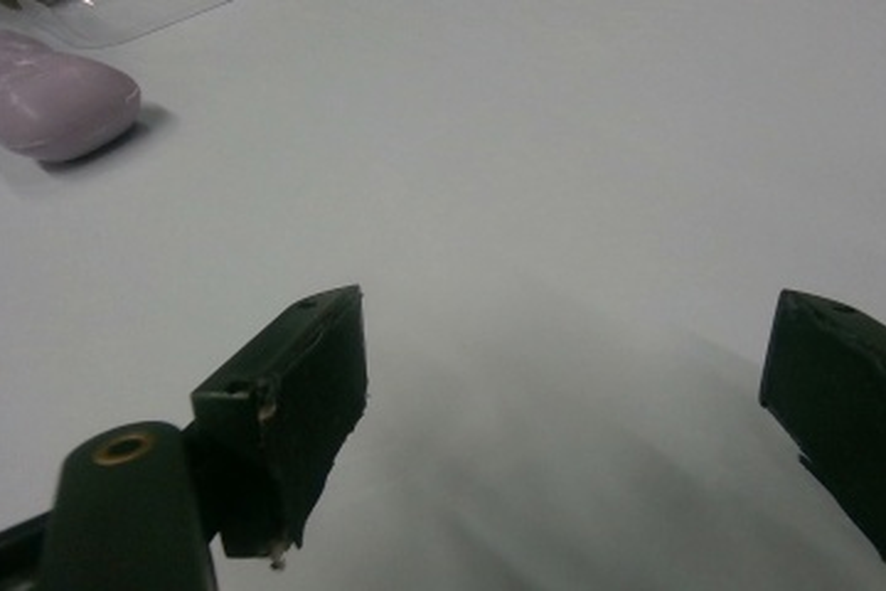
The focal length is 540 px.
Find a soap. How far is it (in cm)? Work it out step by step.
Location: (57, 104)
Endpoints: (33, 159), (71, 55)
Size in the image = sqrt((71 - 33)^2 + (159 - 55)^2) = 111 px
Physical size ≈ 4.3 cm
Depth = focal length * physical size / size in the image = 540 * 4.3 / 111 = 20.9 cm
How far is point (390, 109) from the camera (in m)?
0.236
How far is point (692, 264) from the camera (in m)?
0.168
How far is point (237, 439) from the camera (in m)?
0.063
